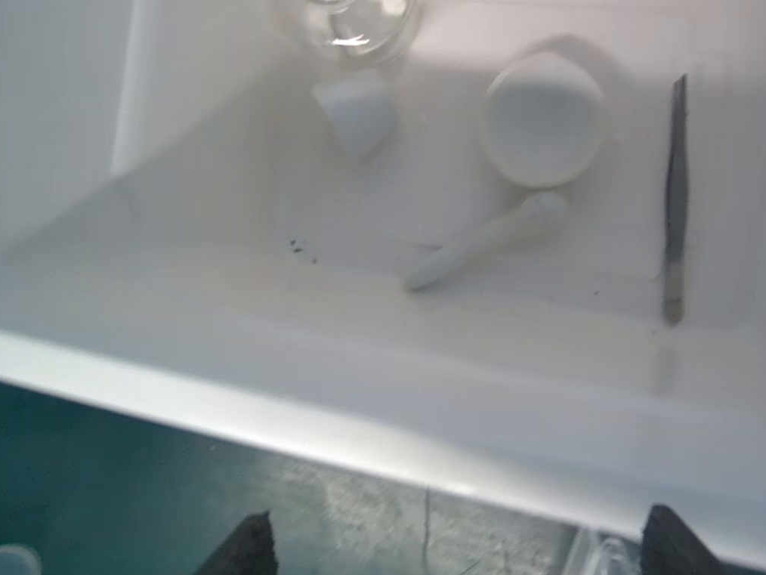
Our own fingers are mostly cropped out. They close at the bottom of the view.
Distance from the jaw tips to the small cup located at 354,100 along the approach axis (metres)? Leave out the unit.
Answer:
0.213
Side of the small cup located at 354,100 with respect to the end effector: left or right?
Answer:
left
